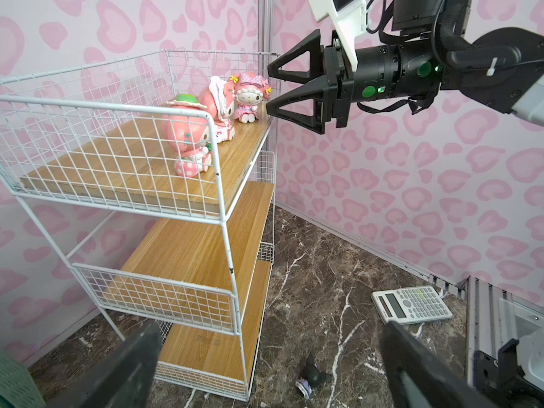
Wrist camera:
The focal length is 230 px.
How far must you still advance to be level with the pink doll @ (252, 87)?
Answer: roughly 26.4 centimeters
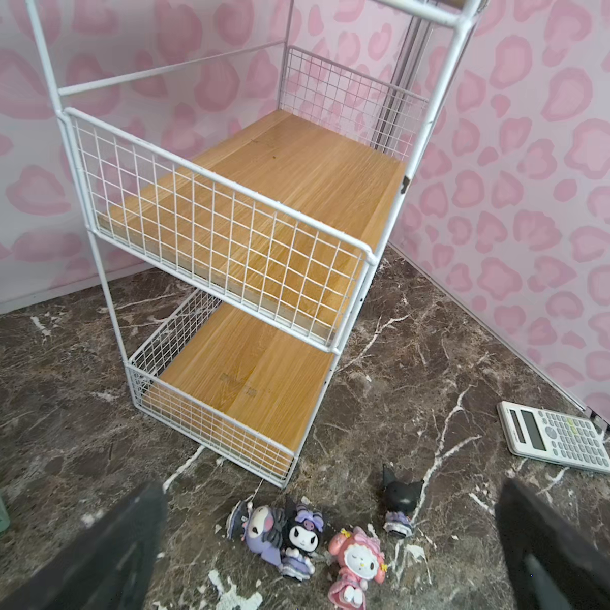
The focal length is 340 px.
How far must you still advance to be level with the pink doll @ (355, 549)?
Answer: roughly 13.4 centimeters
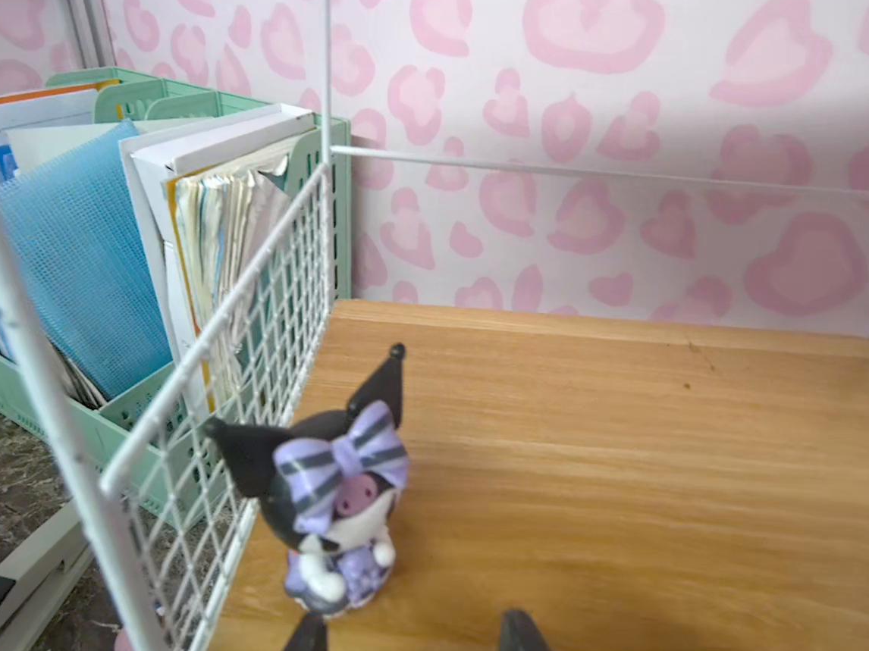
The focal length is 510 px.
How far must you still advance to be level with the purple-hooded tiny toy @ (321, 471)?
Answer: roughly 2.8 centimeters
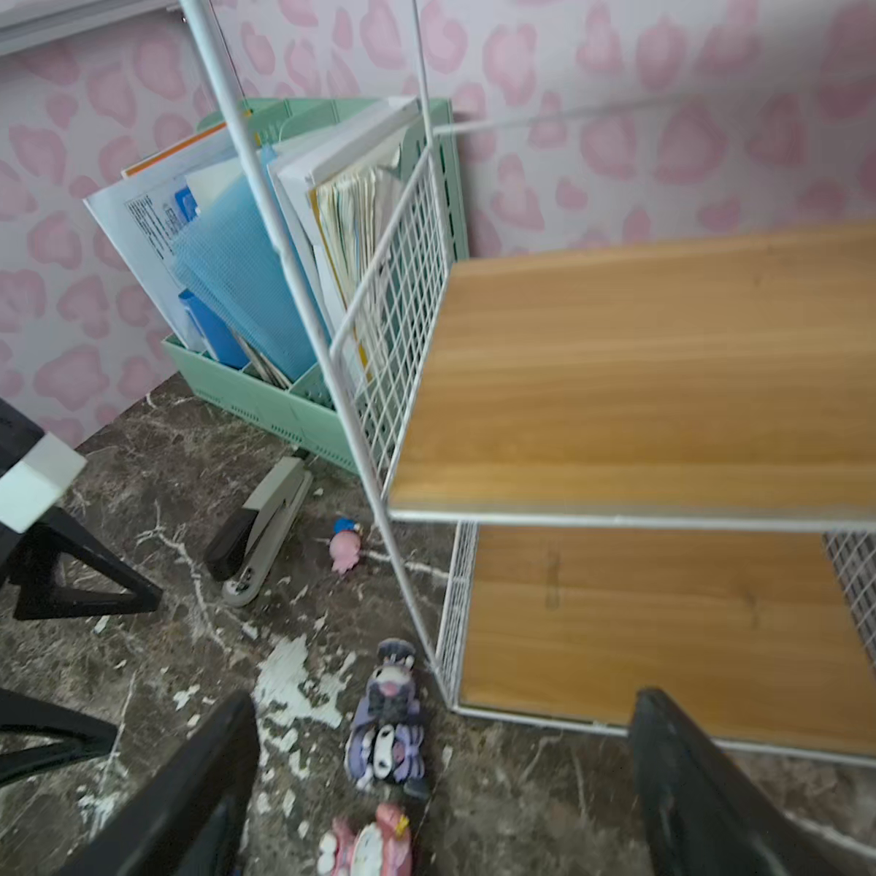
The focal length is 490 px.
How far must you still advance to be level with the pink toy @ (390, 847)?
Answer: roughly 10.3 centimeters
